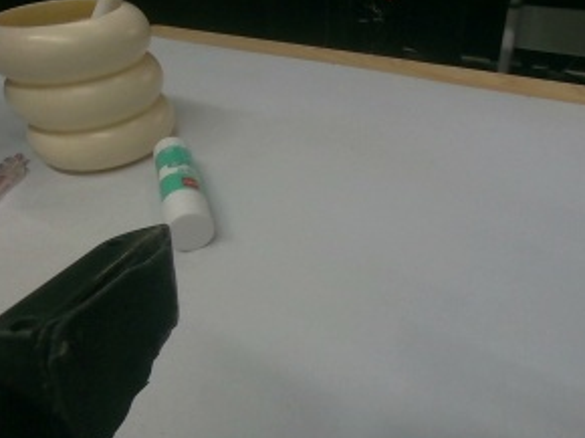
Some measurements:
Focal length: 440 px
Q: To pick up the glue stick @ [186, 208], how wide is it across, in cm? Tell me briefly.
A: Roughly 2.1 cm.
